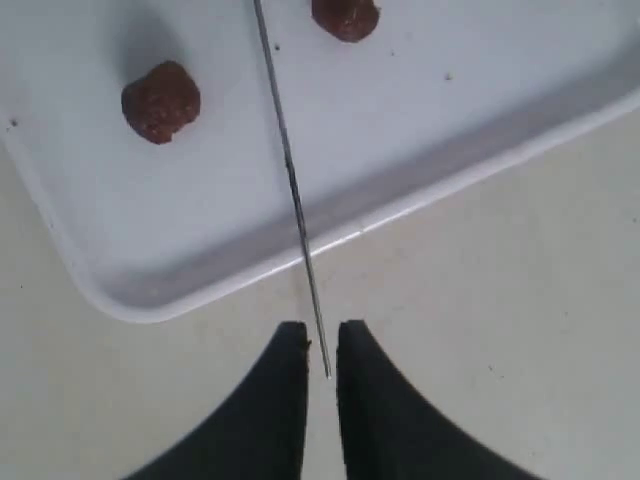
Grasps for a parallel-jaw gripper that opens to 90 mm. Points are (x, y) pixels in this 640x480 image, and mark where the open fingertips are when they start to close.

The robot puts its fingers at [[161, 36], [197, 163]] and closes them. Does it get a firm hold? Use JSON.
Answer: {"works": true}

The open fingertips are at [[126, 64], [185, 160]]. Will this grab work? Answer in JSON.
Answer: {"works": true}

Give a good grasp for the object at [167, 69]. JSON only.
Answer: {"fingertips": [[115, 143], [218, 65]]}

